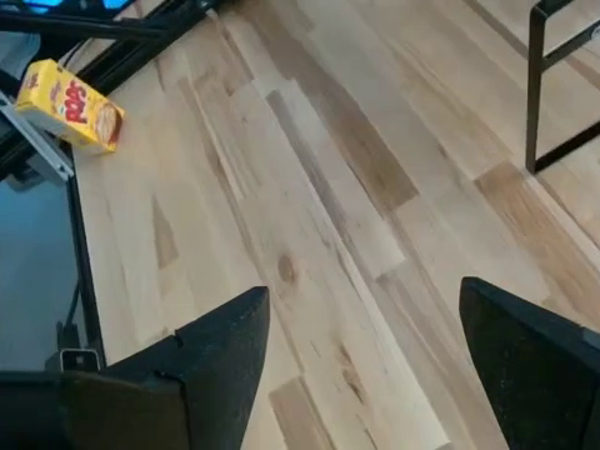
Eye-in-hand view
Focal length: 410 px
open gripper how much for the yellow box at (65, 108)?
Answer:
3.1in
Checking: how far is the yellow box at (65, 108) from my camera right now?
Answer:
21.1in
